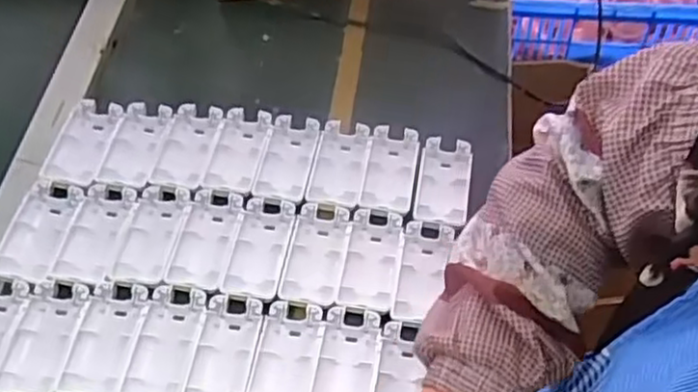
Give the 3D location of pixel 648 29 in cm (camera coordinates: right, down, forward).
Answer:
(56.0, -30.9, 128.8)

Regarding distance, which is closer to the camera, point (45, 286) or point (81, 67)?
point (45, 286)

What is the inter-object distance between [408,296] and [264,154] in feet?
0.624

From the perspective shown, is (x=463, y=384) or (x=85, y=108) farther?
(x=85, y=108)

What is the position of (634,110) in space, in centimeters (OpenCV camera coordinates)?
(15.2, -4.5, 36.3)

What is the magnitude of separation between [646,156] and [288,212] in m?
0.315

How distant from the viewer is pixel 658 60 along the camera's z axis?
14.47 inches

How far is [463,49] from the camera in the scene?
0.732 metres

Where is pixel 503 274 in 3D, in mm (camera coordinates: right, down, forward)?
(94, 47, 412)

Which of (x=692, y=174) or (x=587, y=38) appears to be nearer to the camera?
(x=692, y=174)

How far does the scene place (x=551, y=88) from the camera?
0.868 meters

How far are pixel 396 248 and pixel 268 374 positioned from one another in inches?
5.75

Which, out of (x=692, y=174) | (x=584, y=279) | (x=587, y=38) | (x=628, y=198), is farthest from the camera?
(x=587, y=38)

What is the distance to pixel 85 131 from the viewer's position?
655 millimetres

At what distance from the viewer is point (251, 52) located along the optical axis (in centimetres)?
73.3

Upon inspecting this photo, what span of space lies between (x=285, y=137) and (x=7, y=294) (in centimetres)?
26.1

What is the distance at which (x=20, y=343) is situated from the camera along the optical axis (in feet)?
1.741

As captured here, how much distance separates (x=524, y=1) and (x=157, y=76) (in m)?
0.714

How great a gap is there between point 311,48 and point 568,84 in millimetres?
334

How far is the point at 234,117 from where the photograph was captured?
65.9 cm

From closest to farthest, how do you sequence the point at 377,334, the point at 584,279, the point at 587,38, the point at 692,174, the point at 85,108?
the point at 692,174, the point at 584,279, the point at 377,334, the point at 85,108, the point at 587,38

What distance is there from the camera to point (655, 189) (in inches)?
13.89

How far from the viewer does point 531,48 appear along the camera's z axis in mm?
1272
